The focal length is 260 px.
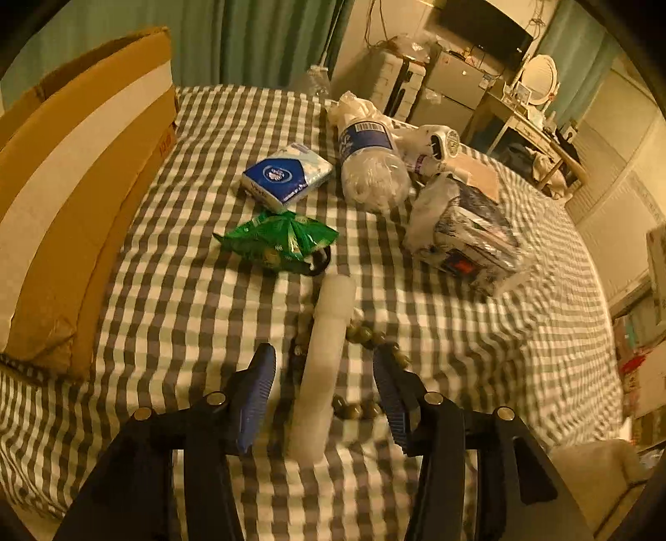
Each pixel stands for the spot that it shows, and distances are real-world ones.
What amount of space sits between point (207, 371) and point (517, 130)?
1993 mm

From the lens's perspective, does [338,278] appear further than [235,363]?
Yes

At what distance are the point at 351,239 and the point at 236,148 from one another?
0.162 metres

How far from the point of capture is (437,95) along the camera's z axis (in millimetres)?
1097

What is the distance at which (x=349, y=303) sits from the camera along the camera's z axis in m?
0.167

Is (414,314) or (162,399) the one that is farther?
(414,314)

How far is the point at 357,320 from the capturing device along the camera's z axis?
178mm

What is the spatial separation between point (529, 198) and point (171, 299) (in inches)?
20.06

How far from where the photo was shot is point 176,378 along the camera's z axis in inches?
5.24

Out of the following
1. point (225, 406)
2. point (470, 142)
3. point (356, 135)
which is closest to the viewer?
point (225, 406)

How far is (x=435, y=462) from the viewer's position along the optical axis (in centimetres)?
4.9

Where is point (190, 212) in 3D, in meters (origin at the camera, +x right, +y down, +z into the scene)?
(-0.114, -0.062, 0.194)

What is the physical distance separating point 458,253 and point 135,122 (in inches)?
10.69

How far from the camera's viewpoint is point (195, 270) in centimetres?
17.1

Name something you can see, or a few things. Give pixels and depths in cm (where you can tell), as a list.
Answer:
- green snack bag [279, 241]: 16.1 cm
- open cardboard box [71, 175]
- white cylindrical tube [325, 362]: 14.5 cm
- blue tissue pack [287, 175]: 20.5 cm
- small white fan [441, 142]: 22.1 cm
- plastic bottle [371, 167]: 20.3 cm

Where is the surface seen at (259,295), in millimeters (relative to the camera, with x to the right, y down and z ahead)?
(-44, 8, 173)

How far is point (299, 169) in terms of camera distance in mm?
210

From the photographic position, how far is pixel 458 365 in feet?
0.566
